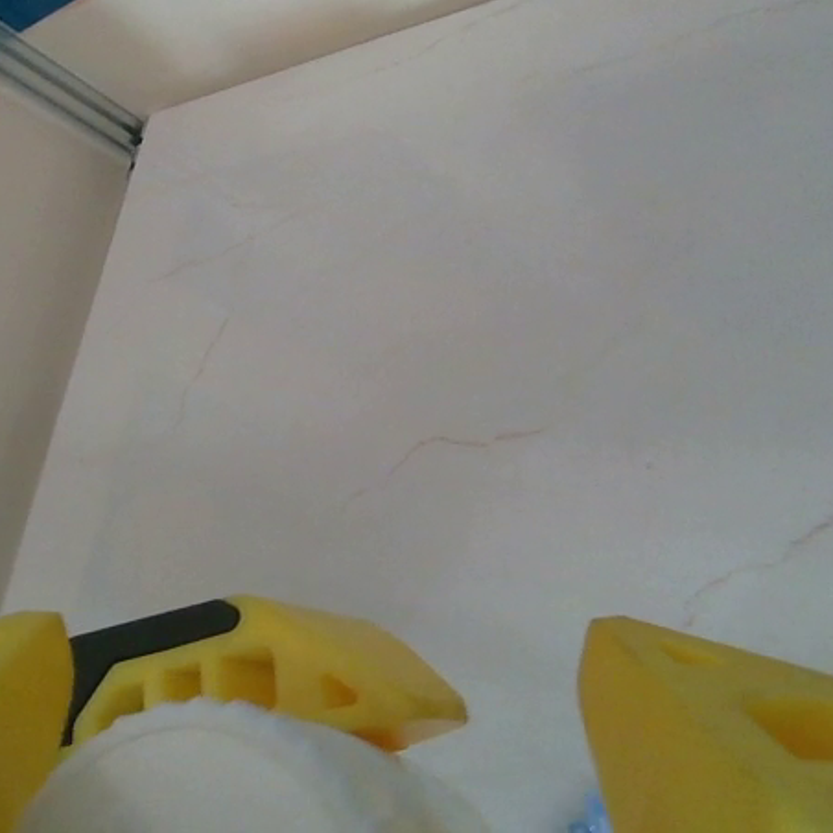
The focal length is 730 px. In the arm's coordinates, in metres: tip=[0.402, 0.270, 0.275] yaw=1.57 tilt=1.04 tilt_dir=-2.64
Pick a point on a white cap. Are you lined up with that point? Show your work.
White cap: pixel (194, 767)
Where the gripper would land if lowered straight down: (393, 654)
Offset right in the picture ≈ 0.008 m, after correcting for the viewing angle (in raw pixels, the point is left of the landing spot)
Offset up in the picture ≈ -0.012 m
Picture right, in the arm's axes = (cos(yaw), sin(yaw)) = (cos(1.57), sin(1.57)) = (0.001, 1.000)
Picture up, in the arm's axes = (-sin(yaw), cos(yaw)) = (-1.000, 0.001)
Move = offset right × picture right + offset up × picture up = 0.008 × (0.001, 1.000) + (-0.012) × (-1.000, 0.001) = (0.012, 0.008) m
Goal = tip + move = (0.402, 0.270) + (0.012, 0.008) = (0.414, 0.278) m
Distance to move = √(0.012² + 0.008²) = 0.014 m
Lined up (within 0.02 m)? 0.014 < 0.02, so yes
